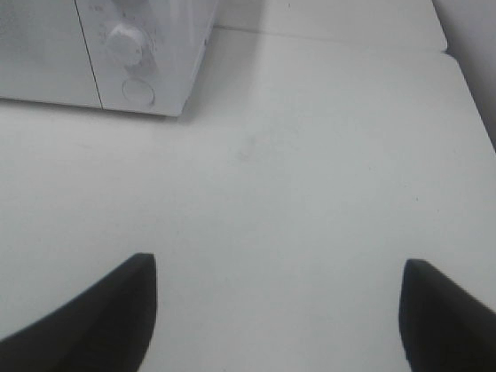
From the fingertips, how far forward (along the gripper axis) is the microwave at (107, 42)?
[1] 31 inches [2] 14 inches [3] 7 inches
2

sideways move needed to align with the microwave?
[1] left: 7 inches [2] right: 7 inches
1

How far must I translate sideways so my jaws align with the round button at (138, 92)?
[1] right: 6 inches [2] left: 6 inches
2

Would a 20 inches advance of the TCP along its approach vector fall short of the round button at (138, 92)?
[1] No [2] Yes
1

